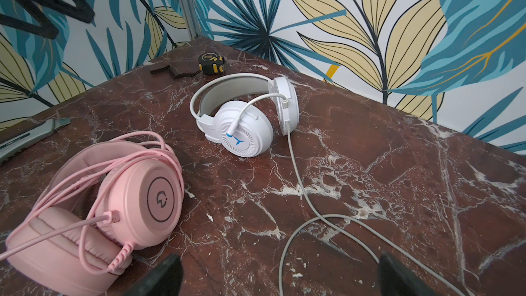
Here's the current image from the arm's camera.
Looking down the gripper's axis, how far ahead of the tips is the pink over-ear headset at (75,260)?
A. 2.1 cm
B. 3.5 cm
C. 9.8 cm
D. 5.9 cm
D

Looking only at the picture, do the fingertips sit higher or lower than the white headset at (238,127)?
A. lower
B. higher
A

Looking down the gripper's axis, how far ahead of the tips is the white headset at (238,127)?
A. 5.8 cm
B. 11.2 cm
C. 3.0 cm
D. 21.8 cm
D

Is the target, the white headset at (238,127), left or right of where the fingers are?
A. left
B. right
A

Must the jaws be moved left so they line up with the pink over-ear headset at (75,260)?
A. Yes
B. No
A

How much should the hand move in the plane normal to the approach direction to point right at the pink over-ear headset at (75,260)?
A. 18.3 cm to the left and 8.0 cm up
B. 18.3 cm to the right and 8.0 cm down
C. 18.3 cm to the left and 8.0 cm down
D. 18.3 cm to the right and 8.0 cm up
C

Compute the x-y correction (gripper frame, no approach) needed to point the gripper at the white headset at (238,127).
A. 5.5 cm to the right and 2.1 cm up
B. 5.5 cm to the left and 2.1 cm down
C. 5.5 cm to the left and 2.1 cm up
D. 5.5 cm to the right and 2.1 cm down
B

